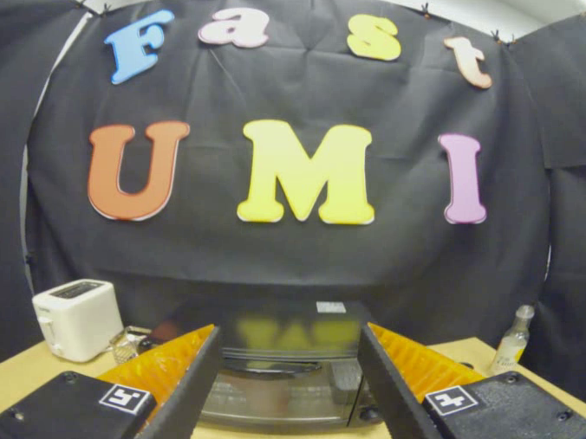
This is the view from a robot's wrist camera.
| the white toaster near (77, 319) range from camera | 39.4 cm |
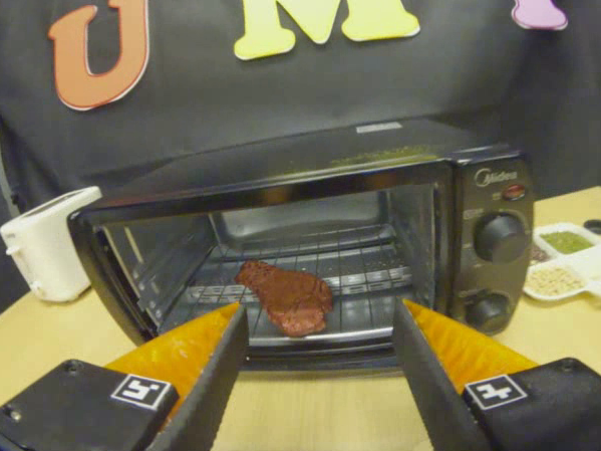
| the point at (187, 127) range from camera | 56.1 cm |
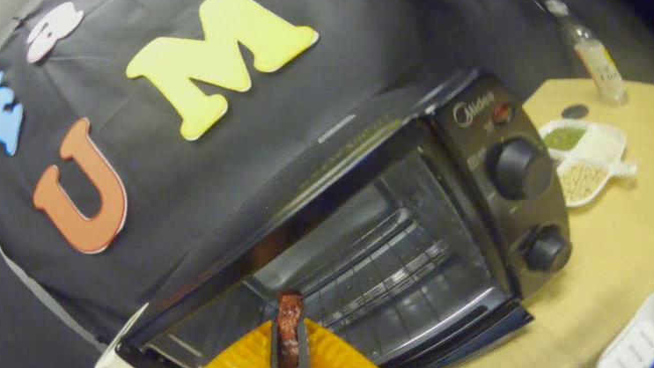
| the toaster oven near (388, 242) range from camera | 33.8 cm |
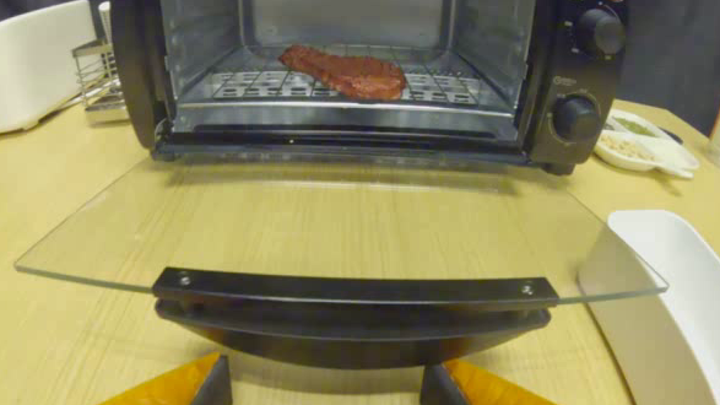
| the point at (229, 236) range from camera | 21.7 cm |
